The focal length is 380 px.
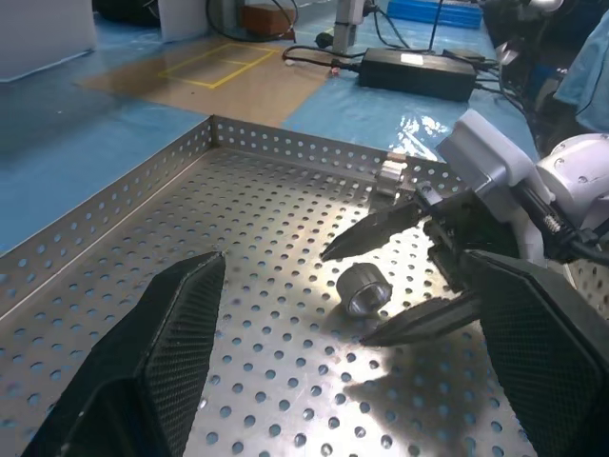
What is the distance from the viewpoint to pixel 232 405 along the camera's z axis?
0.215 metres

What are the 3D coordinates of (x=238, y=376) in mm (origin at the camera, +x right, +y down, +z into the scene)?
(-41, 89, 230)

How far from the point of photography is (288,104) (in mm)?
611

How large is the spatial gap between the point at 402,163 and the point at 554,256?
0.246m

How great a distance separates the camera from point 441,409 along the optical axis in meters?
0.220

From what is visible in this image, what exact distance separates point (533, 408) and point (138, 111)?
58.8cm

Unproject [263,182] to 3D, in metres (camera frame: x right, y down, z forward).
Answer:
(-0.045, -0.055, 0.412)

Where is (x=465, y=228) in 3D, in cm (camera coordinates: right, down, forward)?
(9.4, -0.3, 21.7)

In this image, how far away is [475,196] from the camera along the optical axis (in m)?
0.216

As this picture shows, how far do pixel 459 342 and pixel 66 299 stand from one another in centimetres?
28.0

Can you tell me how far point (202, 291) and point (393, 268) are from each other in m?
0.247

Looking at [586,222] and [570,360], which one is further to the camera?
[586,222]

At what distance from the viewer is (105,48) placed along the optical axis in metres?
0.793

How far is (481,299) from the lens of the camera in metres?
0.094

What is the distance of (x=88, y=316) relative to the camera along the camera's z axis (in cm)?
25.7

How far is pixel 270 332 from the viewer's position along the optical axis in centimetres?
25.7

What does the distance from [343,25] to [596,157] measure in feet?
2.537

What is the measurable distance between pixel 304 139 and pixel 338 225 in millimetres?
130

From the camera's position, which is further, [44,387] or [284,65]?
[284,65]

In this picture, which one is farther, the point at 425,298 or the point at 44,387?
the point at 425,298

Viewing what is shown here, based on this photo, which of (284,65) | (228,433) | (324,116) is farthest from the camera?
(284,65)

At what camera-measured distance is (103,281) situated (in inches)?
11.14

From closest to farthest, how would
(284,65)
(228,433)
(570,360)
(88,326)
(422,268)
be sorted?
1. (570,360)
2. (228,433)
3. (88,326)
4. (422,268)
5. (284,65)
